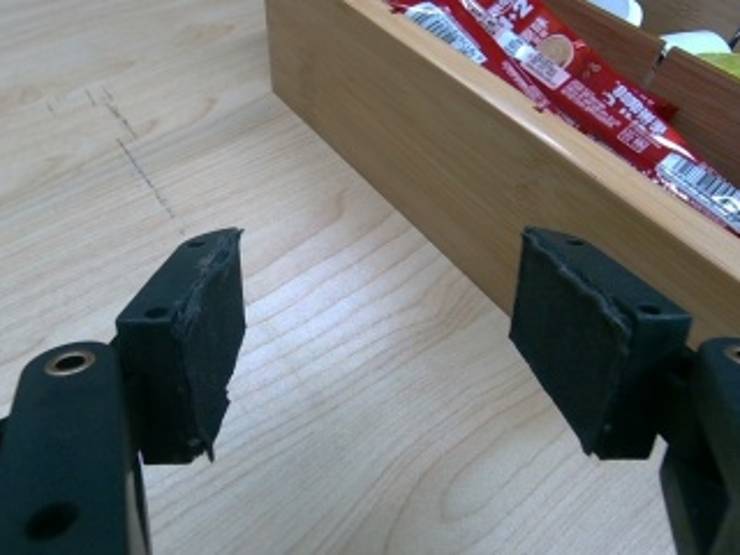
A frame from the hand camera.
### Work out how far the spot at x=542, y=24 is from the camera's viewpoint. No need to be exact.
19 centimeters

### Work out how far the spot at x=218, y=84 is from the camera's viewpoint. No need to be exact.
27 centimeters

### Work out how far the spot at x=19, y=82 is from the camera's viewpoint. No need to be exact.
26 centimeters

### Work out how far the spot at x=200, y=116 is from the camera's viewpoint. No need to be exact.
25 centimeters

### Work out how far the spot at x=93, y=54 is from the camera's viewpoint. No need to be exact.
28 centimeters

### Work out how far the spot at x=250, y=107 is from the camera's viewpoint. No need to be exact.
26 centimeters

